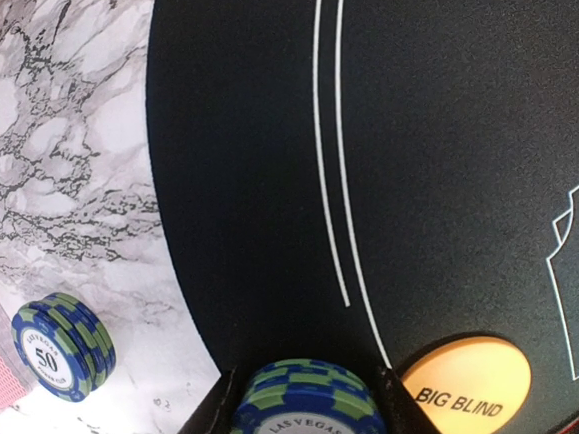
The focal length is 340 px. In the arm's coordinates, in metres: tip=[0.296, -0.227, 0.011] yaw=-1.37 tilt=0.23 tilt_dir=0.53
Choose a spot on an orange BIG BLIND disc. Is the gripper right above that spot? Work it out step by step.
Orange BIG BLIND disc: at (466, 388)
Where the gripper would land: (309, 379)
Gap right in the picture ≈ 0.050 m
Gap up in the picture ≈ -0.002 m
Picture right, in the arm's axes = (cos(yaw), sin(yaw)) = (cos(-1.37), sin(-1.37)) = (0.199, -0.980)
Picture up, in the arm's axes = (-sin(yaw), cos(yaw)) = (0.980, 0.199)
Move = gap right × picture right + gap up × picture up = 0.050 × (0.199, -0.980) + (-0.002) × (0.980, 0.199) = (0.008, -0.049) m
New position = tip + move = (0.296, -0.227) + (0.008, -0.049) = (0.304, -0.276) m
Length of the move = √(0.008² + (-0.049)²) = 0.050 m
Lined up (within 0.02 m)? 0.050 ≥ 0.02, so no
